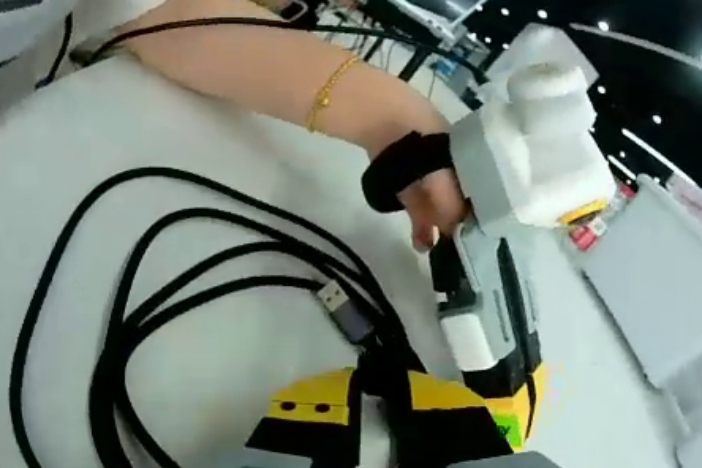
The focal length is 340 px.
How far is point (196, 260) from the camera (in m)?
0.128
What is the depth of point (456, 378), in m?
0.176
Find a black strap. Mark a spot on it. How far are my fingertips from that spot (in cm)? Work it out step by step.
Where the fingertips would meet: at (415, 347), depth ≈ 12.8 cm
Black strap: at (407, 162), depth ≈ 17.2 cm
Forward = object depth - fingertip depth = 17.2 - 12.8 = 4.4 cm
Right of the fingertips ≈ -0.1 cm
Down from the fingertips ≈ -8.0 cm
Straight-line distance = sqrt(forward^2 + right^2 + down^2) = sqrt(4.4^2 + (-0.1)^2 + (-8.0)^2) = 9.1 cm
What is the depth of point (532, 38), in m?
4.280
